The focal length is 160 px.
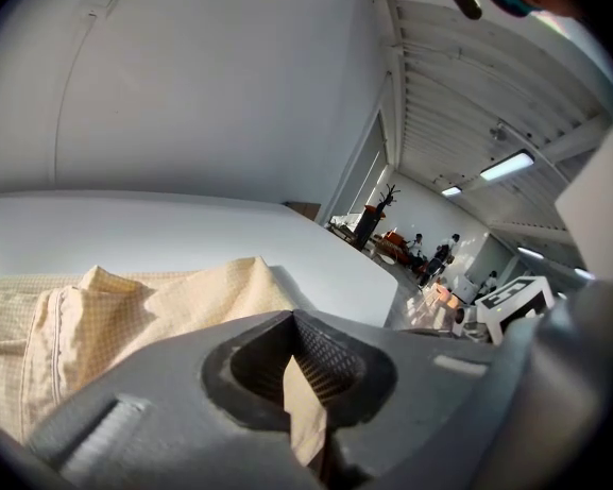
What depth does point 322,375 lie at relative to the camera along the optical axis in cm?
7.3

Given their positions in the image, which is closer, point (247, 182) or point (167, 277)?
point (167, 277)

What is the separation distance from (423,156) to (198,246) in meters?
4.652

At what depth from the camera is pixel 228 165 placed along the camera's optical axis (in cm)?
55.9

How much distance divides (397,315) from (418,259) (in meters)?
2.995

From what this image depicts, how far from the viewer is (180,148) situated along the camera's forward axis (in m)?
0.371

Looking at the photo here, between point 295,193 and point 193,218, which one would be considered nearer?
point 193,218

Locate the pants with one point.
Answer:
(113, 316)

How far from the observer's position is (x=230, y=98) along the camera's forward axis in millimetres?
391

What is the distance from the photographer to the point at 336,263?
447 mm

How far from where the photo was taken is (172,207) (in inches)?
12.48

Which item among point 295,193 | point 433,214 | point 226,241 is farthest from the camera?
point 433,214

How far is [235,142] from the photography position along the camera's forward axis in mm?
523

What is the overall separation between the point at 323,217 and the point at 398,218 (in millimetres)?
4139

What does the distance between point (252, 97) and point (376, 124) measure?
2491 millimetres

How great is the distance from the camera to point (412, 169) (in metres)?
4.207

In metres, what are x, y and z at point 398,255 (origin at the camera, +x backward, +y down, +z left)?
(-4.725, 0.361, -2.899)

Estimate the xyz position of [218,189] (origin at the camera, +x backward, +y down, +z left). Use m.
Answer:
(-0.585, -0.229, 0.367)
